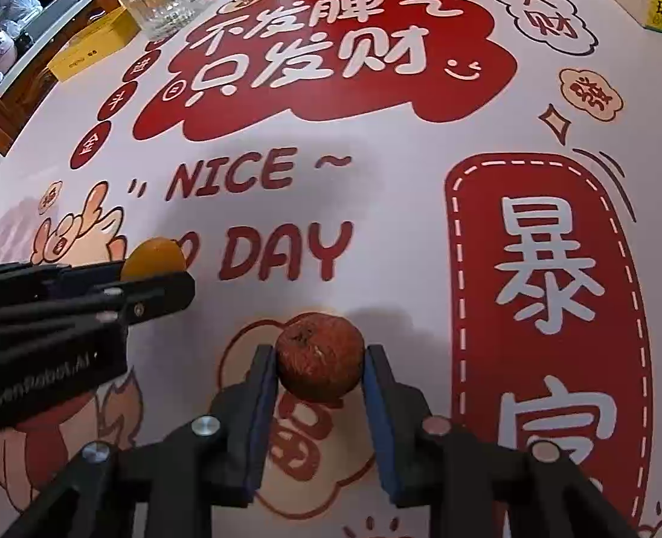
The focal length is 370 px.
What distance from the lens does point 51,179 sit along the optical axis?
30.2 centimetres

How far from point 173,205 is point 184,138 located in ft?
0.22

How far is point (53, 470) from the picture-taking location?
15.8cm

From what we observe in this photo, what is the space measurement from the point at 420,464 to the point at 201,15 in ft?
1.74

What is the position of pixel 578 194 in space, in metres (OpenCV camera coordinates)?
(0.129, -0.038, 0.158)

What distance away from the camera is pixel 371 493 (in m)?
0.13

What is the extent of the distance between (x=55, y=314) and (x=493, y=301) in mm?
168

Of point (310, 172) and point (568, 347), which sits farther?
point (310, 172)

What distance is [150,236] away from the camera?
216 millimetres

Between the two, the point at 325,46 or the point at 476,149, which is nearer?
the point at 476,149

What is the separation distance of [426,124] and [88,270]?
0.20m

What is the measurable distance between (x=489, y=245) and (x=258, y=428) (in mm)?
130

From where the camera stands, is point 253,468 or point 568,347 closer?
point 253,468

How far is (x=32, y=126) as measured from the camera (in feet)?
1.37

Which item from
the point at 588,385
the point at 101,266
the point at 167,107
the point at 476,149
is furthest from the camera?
the point at 167,107

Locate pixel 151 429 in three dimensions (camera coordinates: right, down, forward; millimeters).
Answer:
(-90, 82, 159)

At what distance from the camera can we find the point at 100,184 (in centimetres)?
26.2

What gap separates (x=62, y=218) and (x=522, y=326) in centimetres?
34.5

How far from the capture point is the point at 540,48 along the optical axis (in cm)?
21.1

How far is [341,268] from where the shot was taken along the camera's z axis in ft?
0.57

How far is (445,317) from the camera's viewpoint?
0.496ft

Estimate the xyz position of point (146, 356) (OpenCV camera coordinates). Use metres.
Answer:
(-0.099, 0.048, 0.178)

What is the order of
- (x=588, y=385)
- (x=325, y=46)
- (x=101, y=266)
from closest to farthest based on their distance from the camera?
(x=588, y=385), (x=101, y=266), (x=325, y=46)
